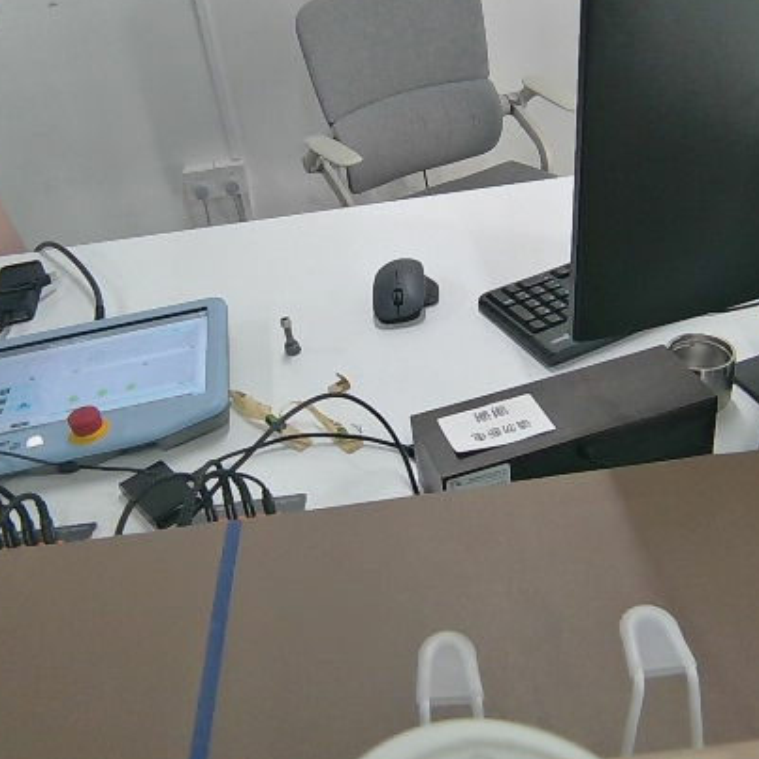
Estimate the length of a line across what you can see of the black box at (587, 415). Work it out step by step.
Real size ≈ 23.2 cm
Edge pixels: (416, 444), (713, 395)
Apparent size = √((713 - 416)² + (444 - 395)²) = 301 px
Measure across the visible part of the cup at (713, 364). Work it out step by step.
Real size ≈ 5.9 cm
Edge pixels: (689, 334), (731, 386)
Apparent size = √((731 - 689)² + (386 - 334)²) = 67 px
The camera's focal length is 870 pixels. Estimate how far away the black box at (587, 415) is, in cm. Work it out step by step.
Distance = focal length × real size / apparent size = 870 × 23.2 / 301 = 67.1 cm
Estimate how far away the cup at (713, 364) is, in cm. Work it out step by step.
Distance = focal length × real size / apparent size = 870 × 5.9 / 67 = 76.6 cm
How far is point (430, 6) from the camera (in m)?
1.961
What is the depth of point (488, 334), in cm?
90.4
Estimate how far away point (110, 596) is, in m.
0.530
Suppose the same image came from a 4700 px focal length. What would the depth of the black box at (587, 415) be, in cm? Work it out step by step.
Distance = focal length × real size / apparent size = 4700 × 23.2 / 301 = 362.3 cm
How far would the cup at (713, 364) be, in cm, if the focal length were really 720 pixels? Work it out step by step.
Distance = focal length × real size / apparent size = 720 × 5.9 / 67 = 63.4 cm
